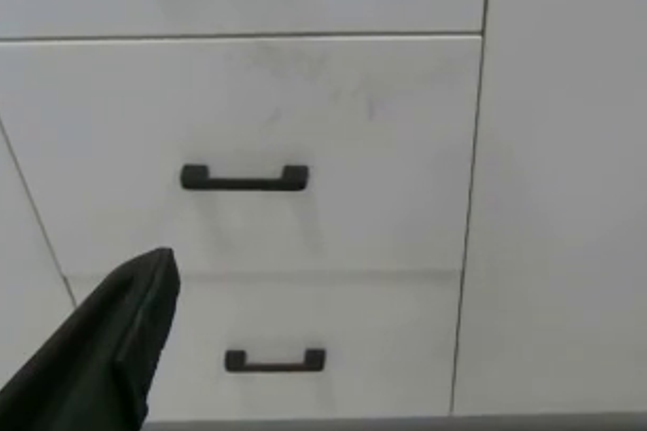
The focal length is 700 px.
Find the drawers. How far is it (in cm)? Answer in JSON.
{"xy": [228, 153], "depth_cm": 55.9}
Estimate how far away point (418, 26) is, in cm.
49.9
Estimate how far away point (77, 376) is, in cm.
9.7
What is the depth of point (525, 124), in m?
0.552
